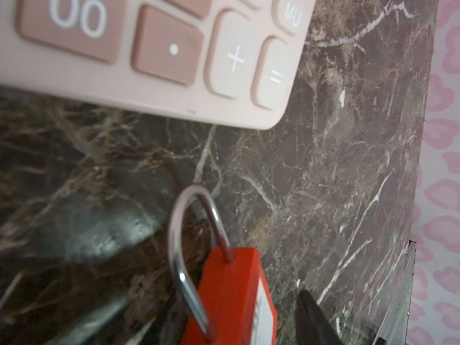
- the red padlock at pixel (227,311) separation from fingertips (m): 0.008
